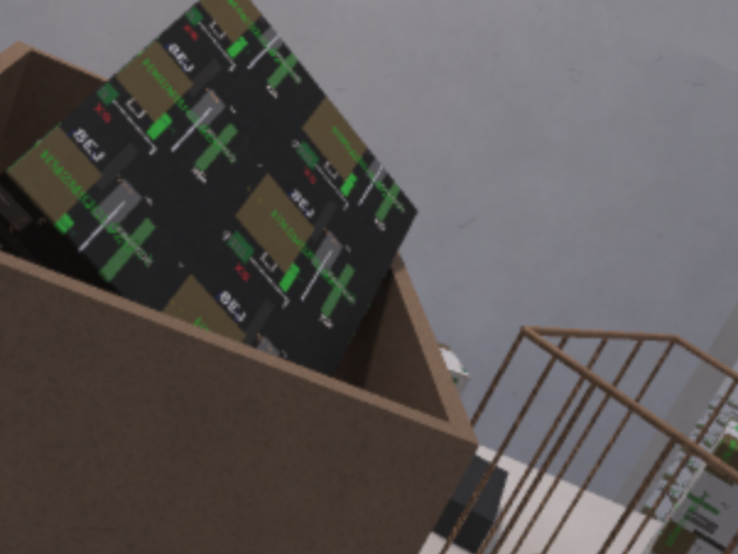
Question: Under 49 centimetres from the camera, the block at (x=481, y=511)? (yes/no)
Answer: No

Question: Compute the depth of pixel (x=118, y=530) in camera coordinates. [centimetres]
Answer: 41.6

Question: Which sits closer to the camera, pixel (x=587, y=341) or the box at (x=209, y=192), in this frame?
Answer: box at (x=209, y=192)

